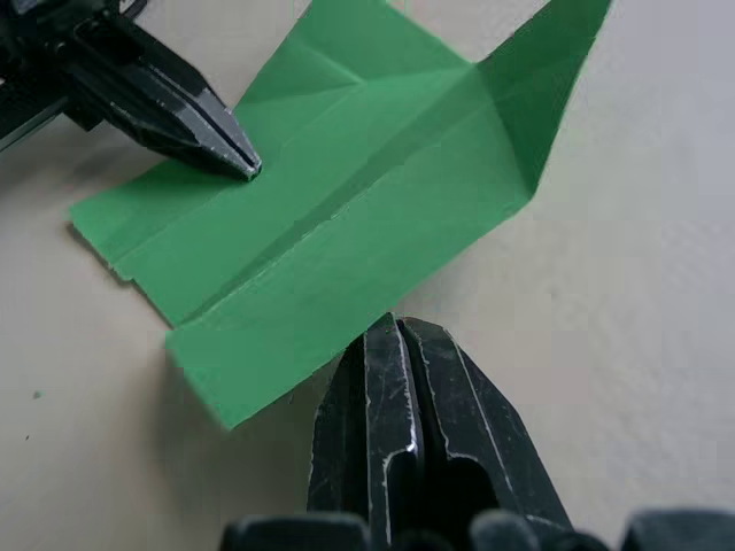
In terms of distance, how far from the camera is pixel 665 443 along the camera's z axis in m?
0.092

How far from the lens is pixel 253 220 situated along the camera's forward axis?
0.142 metres

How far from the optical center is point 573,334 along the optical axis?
107mm

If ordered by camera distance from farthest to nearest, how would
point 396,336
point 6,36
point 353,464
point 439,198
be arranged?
point 6,36 > point 439,198 > point 396,336 > point 353,464

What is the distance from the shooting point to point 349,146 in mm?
143

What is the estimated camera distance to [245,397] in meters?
0.087

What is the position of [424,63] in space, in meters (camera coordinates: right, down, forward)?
(0.020, -0.073, 0.155)

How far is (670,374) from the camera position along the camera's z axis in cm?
9.9

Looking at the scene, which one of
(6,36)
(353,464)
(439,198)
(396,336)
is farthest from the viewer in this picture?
(6,36)

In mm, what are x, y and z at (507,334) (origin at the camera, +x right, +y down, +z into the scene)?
(34, 15, 108)

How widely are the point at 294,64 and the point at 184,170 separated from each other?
0.058m

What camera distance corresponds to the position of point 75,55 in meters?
0.148

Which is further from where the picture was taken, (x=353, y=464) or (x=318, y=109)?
(x=318, y=109)

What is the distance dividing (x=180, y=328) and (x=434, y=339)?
0.072m

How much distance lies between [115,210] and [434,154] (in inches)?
4.68

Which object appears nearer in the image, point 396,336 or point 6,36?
point 396,336

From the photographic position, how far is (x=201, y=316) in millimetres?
116

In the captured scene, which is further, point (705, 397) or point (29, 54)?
point (29, 54)

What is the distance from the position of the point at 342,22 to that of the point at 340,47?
0.010 m

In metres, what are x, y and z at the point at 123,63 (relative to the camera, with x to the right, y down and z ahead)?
(-0.082, -0.071, 0.149)

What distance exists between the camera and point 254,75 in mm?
181

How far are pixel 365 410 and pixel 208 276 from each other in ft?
0.279

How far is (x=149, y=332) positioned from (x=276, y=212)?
0.051 metres
